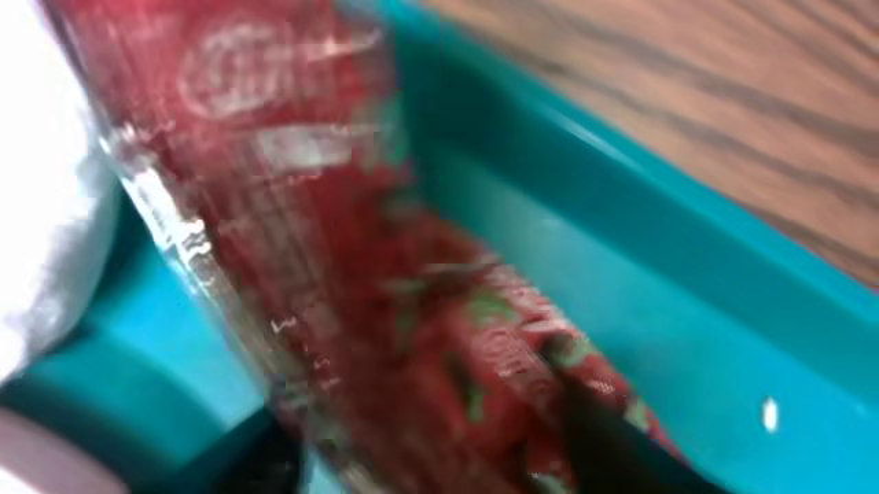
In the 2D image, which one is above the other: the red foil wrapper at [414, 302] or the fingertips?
In the 2D image, the red foil wrapper at [414, 302] is above the fingertips.

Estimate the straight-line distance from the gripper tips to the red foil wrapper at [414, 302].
About 0.028 m straight-line.

